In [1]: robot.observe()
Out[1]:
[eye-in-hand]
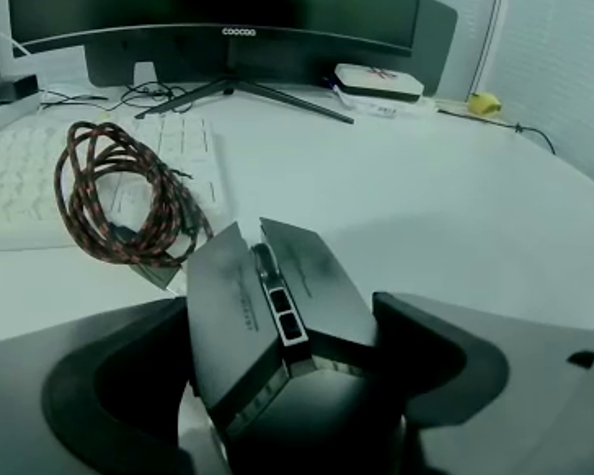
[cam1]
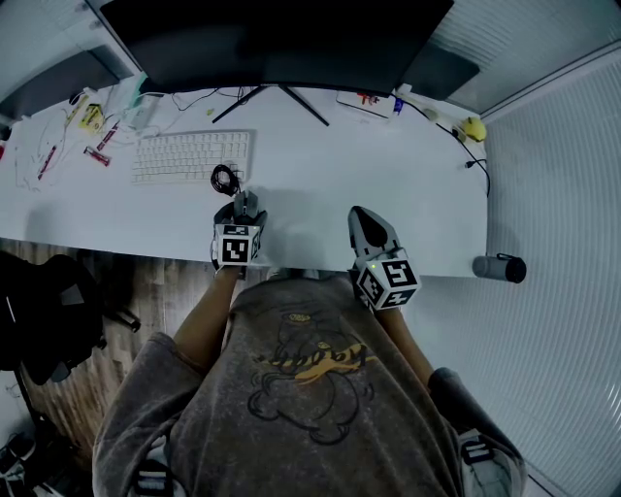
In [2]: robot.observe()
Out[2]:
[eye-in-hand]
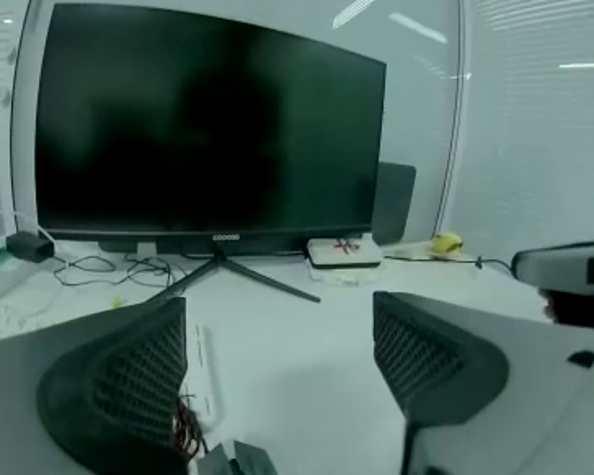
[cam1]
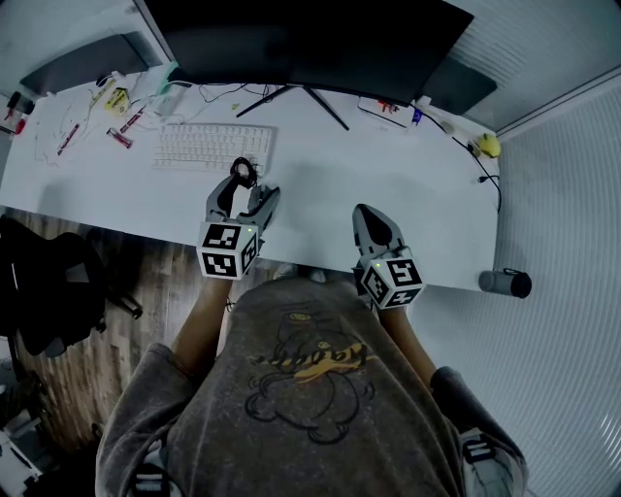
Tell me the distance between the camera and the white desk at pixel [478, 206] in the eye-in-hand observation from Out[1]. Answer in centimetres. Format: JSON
{"value_cm": 22.6}
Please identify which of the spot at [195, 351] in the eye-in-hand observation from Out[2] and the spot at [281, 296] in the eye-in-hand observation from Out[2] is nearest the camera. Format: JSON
{"value": "spot at [195, 351] in the eye-in-hand observation from Out[2]"}
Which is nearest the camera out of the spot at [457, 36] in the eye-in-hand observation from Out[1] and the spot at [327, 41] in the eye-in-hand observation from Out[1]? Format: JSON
{"value": "spot at [327, 41] in the eye-in-hand observation from Out[1]"}
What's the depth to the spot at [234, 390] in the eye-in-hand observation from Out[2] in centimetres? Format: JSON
{"value_cm": 27.7}
